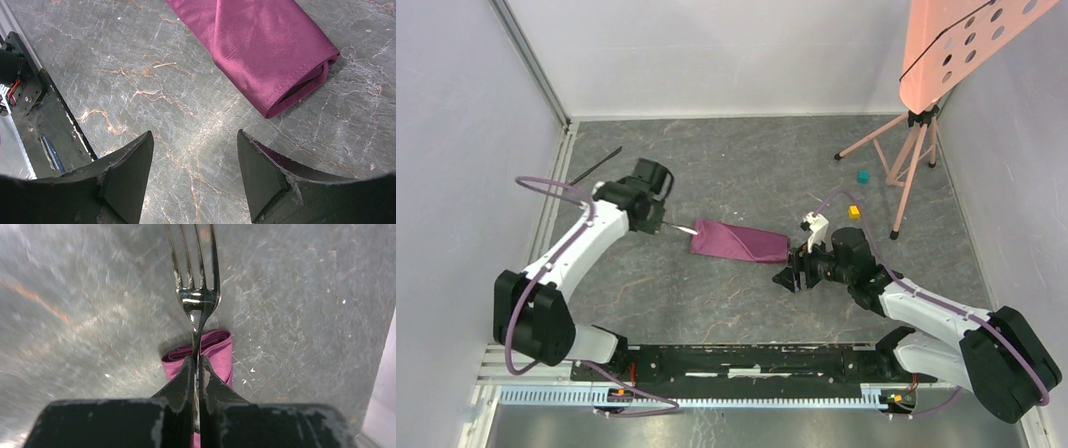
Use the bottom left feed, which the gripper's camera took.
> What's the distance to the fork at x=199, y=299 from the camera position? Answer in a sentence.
It's roughly 13.7cm from the lens.
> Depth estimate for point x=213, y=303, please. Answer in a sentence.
I'd say 13.8cm.
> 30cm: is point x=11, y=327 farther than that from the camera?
No.
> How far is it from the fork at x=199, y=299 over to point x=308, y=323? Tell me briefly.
approx 28.9cm
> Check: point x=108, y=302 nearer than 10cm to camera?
No.
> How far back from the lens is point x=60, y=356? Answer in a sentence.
Its depth is about 22.5cm.
